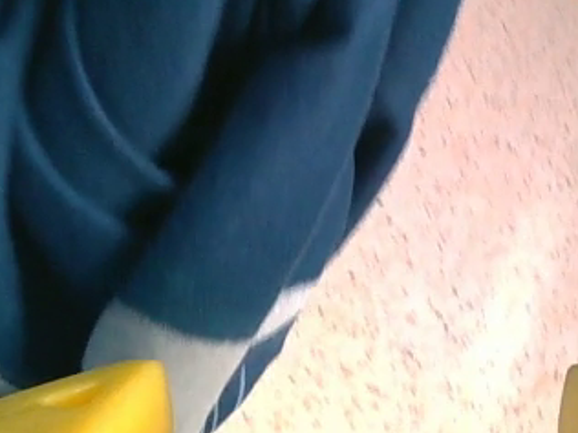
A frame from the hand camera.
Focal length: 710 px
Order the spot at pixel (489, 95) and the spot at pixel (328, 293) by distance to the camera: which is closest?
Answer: The spot at pixel (328, 293).
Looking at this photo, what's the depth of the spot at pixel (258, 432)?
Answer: 28 centimetres.
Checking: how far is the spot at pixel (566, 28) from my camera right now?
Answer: 52 centimetres.
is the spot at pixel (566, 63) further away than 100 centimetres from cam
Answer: No.
